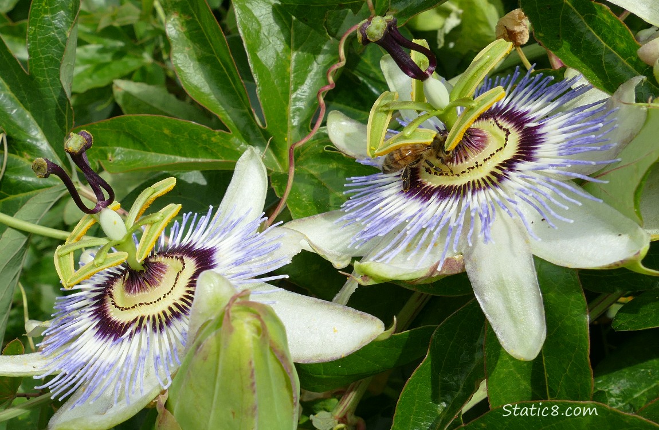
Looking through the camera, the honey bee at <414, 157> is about 22.2 cm away.
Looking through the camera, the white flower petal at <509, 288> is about 19.4 cm away.
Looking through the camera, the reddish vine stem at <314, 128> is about 24.0 cm away.
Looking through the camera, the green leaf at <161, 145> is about 25.6 cm away.
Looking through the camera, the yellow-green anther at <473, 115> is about 20.7 cm away.
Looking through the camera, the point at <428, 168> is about 22.4 cm away.
